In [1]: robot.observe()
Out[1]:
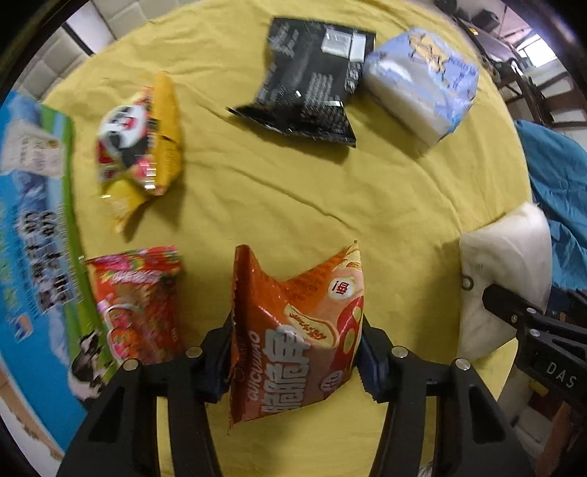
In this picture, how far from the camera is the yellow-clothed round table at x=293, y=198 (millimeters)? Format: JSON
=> {"estimate_mm": 115}
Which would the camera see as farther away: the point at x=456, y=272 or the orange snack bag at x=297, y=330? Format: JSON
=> {"estimate": "point at x=456, y=272"}
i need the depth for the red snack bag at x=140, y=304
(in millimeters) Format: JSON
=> {"estimate_mm": 94}
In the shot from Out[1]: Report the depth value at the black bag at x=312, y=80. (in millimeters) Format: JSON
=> {"estimate_mm": 102}
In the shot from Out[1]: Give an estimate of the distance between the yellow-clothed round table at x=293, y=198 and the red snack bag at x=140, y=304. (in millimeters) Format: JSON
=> {"estimate_mm": 99}
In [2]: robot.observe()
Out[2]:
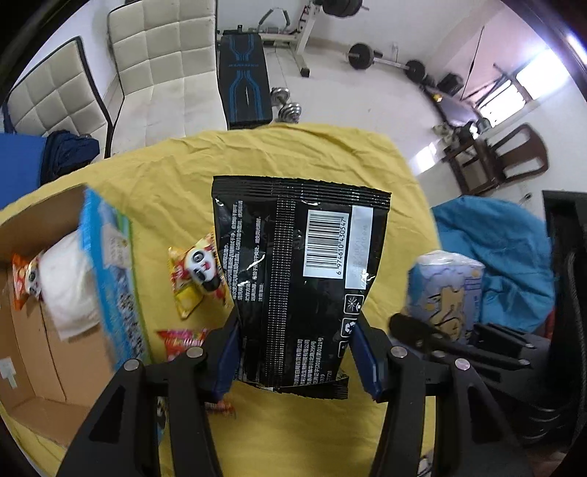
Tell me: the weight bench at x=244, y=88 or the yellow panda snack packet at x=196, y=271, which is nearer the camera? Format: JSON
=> {"estimate": "yellow panda snack packet"}
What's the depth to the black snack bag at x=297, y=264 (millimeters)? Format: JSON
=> {"estimate_mm": 92}
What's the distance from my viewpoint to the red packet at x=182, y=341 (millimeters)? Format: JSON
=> {"estimate_mm": 201}
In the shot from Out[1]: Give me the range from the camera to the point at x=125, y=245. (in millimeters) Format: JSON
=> {"estimate_mm": 107}
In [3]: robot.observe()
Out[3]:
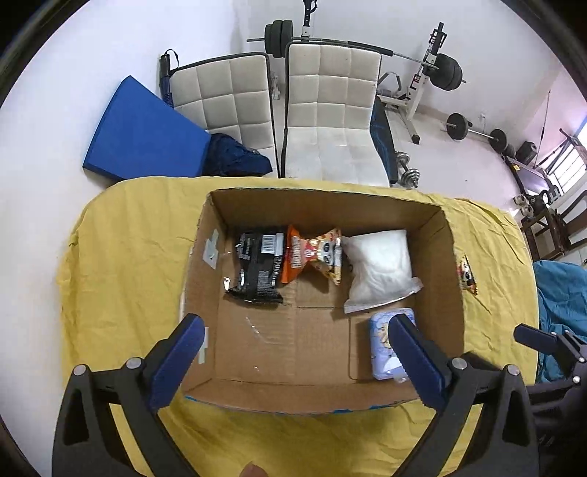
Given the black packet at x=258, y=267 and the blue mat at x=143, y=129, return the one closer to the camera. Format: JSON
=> {"estimate": "black packet"}
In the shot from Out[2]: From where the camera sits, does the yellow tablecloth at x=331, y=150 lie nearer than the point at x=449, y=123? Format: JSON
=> {"estimate": true}
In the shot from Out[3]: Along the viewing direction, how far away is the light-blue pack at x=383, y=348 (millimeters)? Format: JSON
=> {"estimate_mm": 262}
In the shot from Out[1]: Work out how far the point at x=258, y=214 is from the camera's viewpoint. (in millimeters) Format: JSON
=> {"estimate_mm": 113}
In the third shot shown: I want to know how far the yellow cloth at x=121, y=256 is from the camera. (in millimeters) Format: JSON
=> {"estimate_mm": 327}
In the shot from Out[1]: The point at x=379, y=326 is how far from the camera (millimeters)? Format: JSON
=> {"estimate_mm": 123}
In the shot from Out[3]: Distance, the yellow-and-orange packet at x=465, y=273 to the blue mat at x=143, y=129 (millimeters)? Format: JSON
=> {"estimate_mm": 819}
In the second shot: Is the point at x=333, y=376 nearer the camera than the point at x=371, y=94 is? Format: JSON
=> {"estimate": true}
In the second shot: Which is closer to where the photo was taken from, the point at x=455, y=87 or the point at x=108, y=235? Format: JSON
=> {"estimate": "point at x=108, y=235"}
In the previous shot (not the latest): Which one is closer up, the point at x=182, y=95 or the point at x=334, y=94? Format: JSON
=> {"estimate": "point at x=182, y=95"}
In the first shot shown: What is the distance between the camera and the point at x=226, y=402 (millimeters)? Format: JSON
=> {"estimate_mm": 121}
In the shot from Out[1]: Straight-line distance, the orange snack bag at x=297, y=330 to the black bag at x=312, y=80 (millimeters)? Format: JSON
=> {"estimate_mm": 126}
